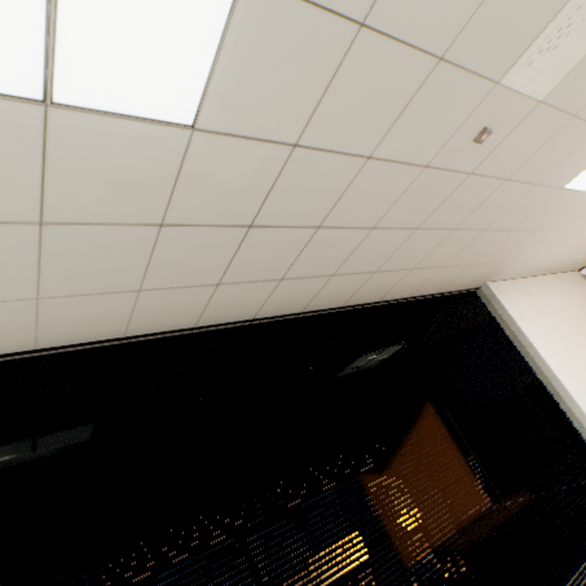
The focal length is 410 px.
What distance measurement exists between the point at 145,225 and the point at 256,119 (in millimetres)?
673

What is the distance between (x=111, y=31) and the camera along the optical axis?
1.25m

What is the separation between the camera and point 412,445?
3.34 m

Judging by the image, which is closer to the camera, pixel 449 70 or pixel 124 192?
pixel 124 192

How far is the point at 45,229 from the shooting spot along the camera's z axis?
1.66 metres

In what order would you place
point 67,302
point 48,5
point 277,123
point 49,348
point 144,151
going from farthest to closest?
point 49,348 → point 67,302 → point 277,123 → point 144,151 → point 48,5

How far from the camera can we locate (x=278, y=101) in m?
1.72

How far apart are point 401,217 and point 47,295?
7.37 ft

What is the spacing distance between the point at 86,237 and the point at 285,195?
0.98 meters

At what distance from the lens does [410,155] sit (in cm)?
243

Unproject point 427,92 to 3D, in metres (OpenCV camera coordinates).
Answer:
(0.61, -0.91, 2.08)

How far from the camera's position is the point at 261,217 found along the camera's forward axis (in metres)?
2.26

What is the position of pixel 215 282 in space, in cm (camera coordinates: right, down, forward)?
(-49, -5, 256)

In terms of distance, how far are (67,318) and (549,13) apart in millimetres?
2705

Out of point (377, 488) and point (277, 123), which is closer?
point (277, 123)

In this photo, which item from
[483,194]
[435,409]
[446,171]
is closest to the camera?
[446,171]

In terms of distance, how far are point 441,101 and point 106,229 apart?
67.1 inches

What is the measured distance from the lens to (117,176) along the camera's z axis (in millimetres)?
1633

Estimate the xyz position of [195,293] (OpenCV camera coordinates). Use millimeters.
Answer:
(-608, 10, 2552)

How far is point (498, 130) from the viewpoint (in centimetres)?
263

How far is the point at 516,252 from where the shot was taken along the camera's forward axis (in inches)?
193

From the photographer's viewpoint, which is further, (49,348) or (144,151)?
(49,348)

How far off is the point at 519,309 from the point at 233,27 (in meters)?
5.10
